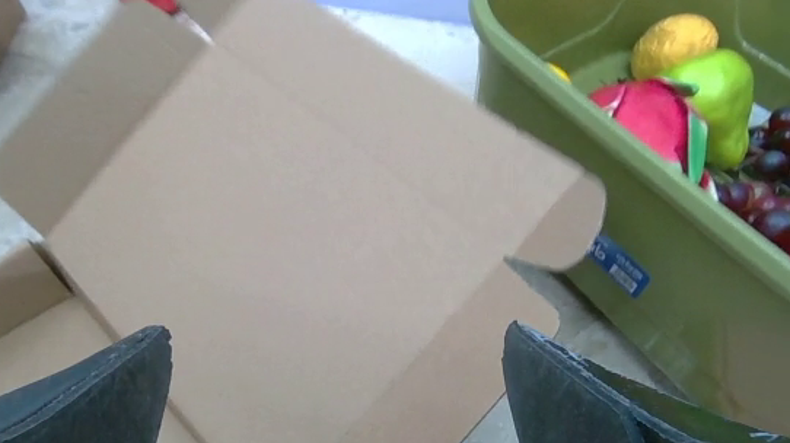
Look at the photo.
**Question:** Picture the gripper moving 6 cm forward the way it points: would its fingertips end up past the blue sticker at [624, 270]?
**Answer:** nope

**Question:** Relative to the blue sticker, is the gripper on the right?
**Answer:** nope

